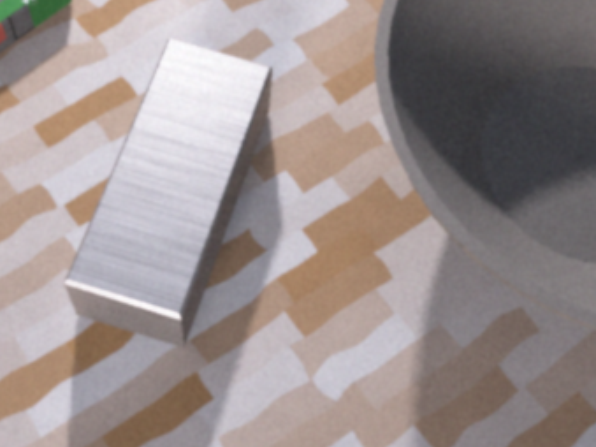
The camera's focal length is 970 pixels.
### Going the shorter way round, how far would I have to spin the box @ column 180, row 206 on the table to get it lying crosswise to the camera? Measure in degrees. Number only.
74

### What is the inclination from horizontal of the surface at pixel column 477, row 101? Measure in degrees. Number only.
44

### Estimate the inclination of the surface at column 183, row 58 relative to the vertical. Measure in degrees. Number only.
90

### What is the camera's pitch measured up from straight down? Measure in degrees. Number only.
25

